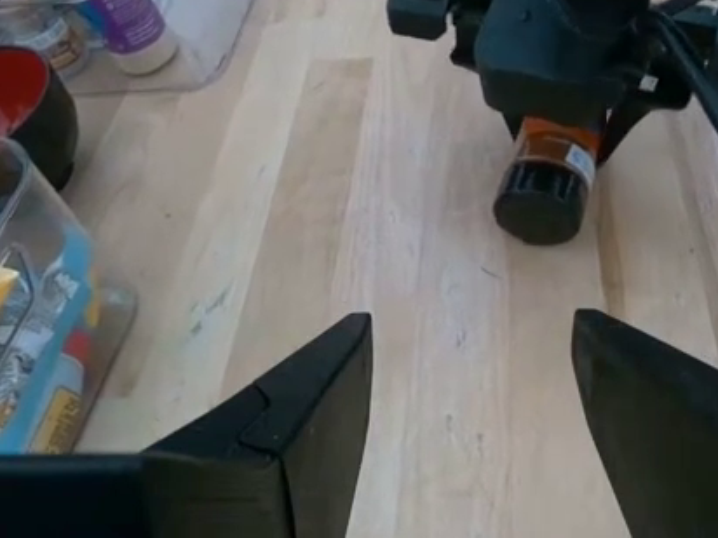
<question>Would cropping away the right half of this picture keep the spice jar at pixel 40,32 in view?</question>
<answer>yes</answer>
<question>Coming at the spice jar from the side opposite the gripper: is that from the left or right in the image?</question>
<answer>left</answer>
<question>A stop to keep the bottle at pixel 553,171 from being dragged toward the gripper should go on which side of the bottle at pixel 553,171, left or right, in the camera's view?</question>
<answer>left</answer>
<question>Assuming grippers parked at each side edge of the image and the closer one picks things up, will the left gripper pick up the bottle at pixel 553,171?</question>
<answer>no</answer>
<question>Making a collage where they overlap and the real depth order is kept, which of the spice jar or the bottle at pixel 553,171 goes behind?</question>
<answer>the spice jar</answer>
